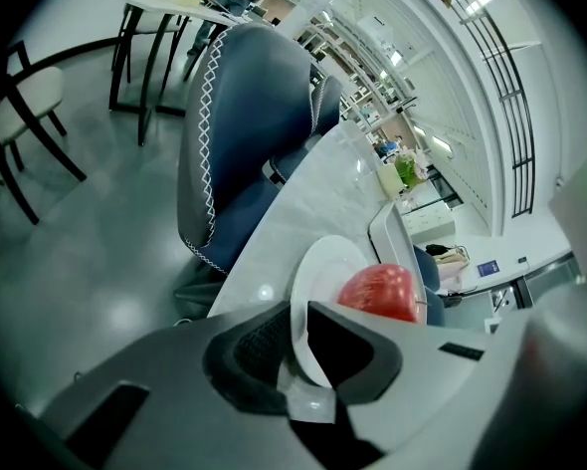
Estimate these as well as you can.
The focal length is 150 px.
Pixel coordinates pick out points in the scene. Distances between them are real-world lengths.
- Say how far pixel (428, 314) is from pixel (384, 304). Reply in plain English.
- 0.658 m or so.
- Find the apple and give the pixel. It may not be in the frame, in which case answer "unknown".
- (380, 290)
